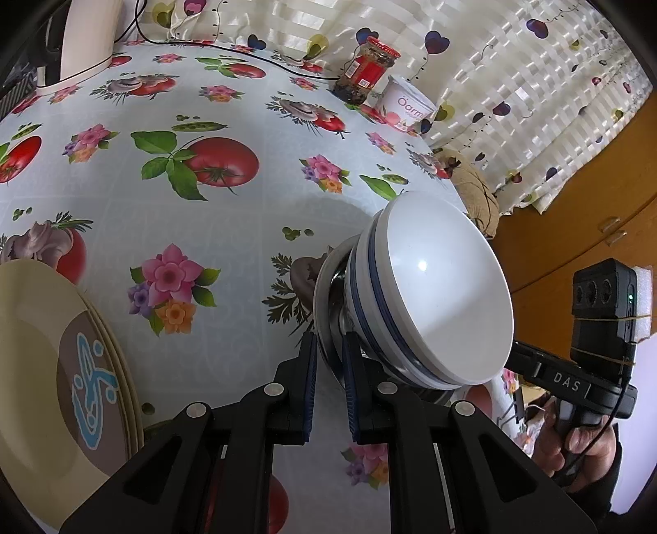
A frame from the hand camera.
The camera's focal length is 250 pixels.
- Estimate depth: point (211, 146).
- Approximately 18.8 cm.
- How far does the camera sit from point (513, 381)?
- Approximately 26.2 cm.
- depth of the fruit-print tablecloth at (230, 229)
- Approximately 16.5 cm.
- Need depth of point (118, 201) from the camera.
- Approximately 12.9 cm.
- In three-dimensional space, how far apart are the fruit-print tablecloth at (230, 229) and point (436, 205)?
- Approximately 13.7 cm.
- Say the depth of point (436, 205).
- Approximately 14.2 cm.
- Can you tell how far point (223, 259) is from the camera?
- Approximately 15.4 cm.
